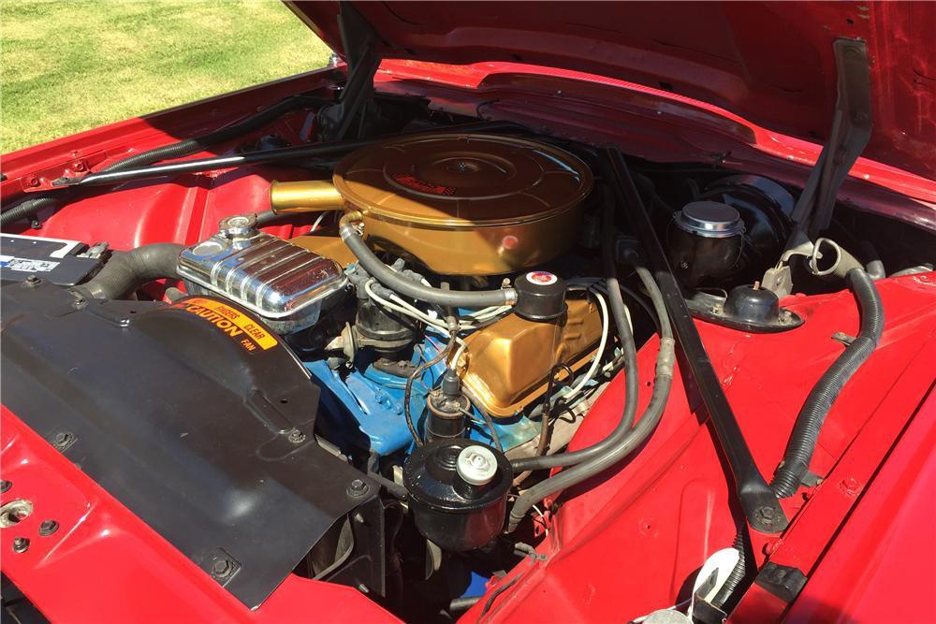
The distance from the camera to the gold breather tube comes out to 1.68 m.
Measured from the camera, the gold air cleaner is 1.48 m away.
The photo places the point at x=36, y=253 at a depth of 1.61 m.
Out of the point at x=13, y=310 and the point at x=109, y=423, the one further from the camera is the point at x=13, y=310.
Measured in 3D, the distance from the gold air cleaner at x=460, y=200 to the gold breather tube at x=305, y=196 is 0.35 m.
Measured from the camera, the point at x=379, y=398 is 1.52 m away.
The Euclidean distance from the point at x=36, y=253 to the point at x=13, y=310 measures 0.23 m.
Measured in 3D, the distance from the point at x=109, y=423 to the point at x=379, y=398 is 0.44 m.
